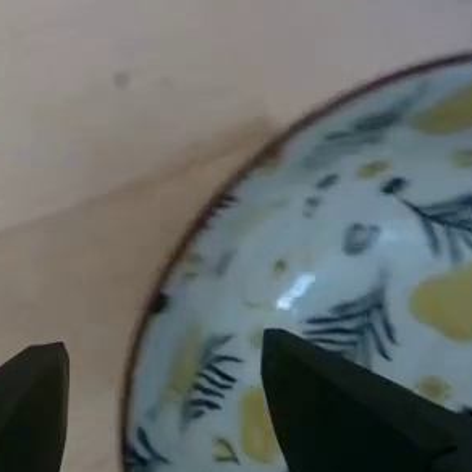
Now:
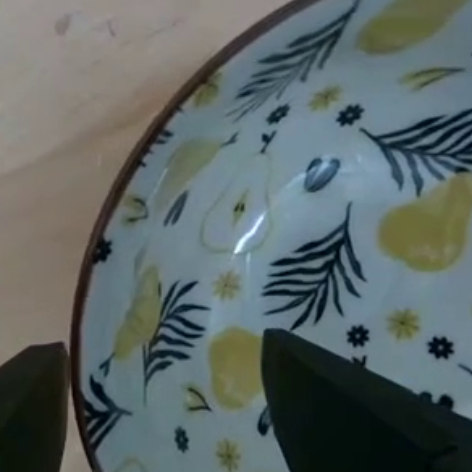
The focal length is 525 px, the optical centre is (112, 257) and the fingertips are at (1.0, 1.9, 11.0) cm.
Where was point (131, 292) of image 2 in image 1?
[177, 343]
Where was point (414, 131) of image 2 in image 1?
[455, 206]
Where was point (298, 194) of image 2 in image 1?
[337, 257]
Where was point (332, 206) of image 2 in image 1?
[369, 270]
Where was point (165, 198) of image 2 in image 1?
[214, 254]
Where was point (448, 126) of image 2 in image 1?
out of view
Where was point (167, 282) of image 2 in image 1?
[206, 333]
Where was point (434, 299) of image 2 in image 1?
[464, 369]
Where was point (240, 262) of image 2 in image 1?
[276, 318]
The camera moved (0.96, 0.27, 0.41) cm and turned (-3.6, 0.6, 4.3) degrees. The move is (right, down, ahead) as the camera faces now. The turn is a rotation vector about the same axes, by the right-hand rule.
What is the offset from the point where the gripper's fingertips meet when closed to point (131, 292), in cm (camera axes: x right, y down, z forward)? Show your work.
Match in image 1: (177, 343)
Lens distortion: small
Without the rotation = (177, 343) rotated by (3.6, -0.6, -4.3) degrees = (176, 305)
Shift in x = 176 - 131 = 45 px
Pixels from centre = 176 - 112 = 64 px
Depth = (focal length * move right - pixels from centre * move ahead) / shift = (525 * 0.96 - 64 * 0.41) / 45 = (504 - 26.24) / 45 = 477.76 / 45 = 10.6 cm
Right of the camera = (x - centre x) * depth / focal length = (131 - 112) * 10.6 / 525 = 0.4 cm
Down from the camera = (y - centre y) * depth / focal length = (292 - 257) * 10.6 / 525 = 0.7 cm
Offset = (right, down, depth) - fingertips = (0.4, 0.7, 10.6) - (1.0, 1.9, 11.0) = (-0.6, -1.2, -0.4) cm
Would the fingertips close on that exact spot? maybe
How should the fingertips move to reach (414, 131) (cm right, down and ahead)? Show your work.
Match in image 1: (455, 206)
Lens distortion: small
Without the rotation = (455, 206) rotated by (3.6, -0.6, -4.3) degrees = (444, 147)
Shift in x = 444 - 414 = 30 px
Pixels from centre = 444 - 112 = 332 px
Depth = (focal length * move right - pixels from centre * move ahead) / shift = (525 * 0.96 - 332 * 0.41) / 30 = (504 - 136.12) / 30 = 367.88 / 30 = 12.3 cm
Right of the camera = (x - centre x) * depth / focal length = (414 - 112) * 12.3 / 525 = 7.1 cm
Down from the camera = (y - centre y) * depth / focal length = (131 - 257) * 12.3 / 525 = -3.0 cm
Offset = (right, down, depth) - fingertips = (7.1, -3.0, 12.3) - (1.0, 1.9, 11.0) = (6.1, -4.9, 1.3) cm
Would the fingertips close on that exact spot? no
